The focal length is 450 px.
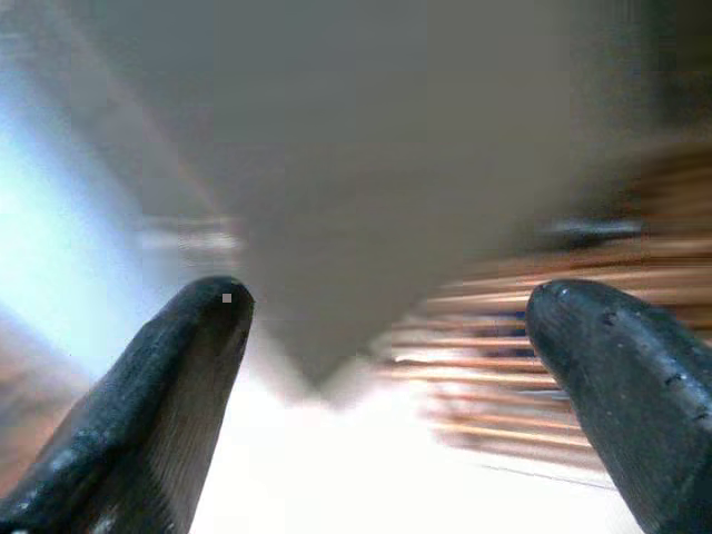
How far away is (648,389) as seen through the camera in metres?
0.07

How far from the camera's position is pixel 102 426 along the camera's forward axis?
0.182 ft

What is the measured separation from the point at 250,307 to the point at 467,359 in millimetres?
750

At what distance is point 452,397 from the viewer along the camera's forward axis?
0.84 metres

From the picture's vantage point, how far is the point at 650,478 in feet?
0.23

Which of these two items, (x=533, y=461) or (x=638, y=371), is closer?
(x=638, y=371)

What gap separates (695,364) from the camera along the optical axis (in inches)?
2.41

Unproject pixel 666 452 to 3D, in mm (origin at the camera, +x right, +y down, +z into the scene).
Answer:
(45, 27, 64)

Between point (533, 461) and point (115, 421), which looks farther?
point (533, 461)

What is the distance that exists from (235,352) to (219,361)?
0.46 inches

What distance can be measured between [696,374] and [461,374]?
2.616 ft

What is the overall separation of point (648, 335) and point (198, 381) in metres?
0.07

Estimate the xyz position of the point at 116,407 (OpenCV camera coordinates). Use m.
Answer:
(-0.031, 0.019, 0.057)

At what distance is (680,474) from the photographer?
6.3 centimetres

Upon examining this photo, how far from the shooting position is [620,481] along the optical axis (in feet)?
0.25

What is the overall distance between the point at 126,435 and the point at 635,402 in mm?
73

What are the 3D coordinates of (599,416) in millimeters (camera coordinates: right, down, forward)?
(44, 28, 81)

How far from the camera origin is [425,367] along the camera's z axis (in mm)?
821

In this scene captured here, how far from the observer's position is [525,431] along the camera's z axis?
2.786ft
